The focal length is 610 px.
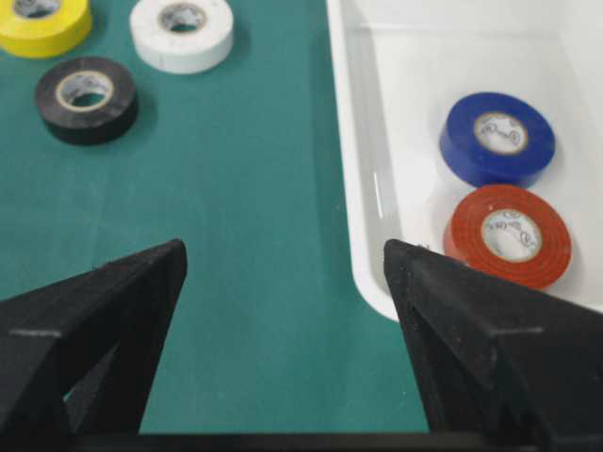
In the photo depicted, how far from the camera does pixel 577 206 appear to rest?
0.408 meters

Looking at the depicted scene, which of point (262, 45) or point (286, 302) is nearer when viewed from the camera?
point (286, 302)

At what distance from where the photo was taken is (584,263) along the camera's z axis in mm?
385

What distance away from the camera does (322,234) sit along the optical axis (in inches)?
15.05

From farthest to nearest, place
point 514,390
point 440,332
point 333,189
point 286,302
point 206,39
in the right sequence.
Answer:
1. point 206,39
2. point 333,189
3. point 286,302
4. point 440,332
5. point 514,390

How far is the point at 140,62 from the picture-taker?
0.449 meters

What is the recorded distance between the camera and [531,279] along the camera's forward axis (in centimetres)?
35.1

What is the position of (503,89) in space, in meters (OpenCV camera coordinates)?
(0.155, -0.110, 0.461)

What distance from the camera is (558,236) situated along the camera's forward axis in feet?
1.207

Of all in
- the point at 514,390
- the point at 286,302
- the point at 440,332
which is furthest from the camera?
the point at 286,302

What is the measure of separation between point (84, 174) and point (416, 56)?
26.2 centimetres

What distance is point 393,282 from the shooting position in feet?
0.485

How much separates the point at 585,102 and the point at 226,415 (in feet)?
1.146

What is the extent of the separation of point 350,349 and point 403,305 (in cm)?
21.0

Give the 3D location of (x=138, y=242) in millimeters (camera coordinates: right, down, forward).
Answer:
(-96, 4, 370)

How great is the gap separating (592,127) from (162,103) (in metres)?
0.311

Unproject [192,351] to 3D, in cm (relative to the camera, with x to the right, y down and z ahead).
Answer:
(-5.8, 6.3, 33.7)

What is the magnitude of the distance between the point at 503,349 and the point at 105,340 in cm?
6.5

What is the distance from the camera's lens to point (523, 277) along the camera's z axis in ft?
1.154

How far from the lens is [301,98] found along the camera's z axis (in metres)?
0.441

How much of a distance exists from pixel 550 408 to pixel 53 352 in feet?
0.222

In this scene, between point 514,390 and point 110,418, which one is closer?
point 514,390

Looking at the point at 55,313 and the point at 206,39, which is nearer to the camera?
the point at 55,313
